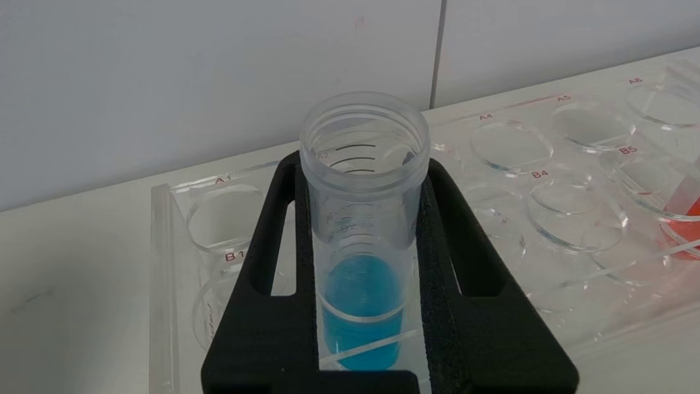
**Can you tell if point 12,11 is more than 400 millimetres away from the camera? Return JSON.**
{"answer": false}

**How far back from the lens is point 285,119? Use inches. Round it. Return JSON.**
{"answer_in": 11}

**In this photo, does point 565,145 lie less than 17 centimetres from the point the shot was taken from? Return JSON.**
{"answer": false}

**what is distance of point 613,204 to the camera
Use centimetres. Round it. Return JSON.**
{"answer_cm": 26}

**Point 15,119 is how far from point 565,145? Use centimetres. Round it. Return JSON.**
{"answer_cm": 34}

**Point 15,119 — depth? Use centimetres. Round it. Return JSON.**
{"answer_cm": 23}

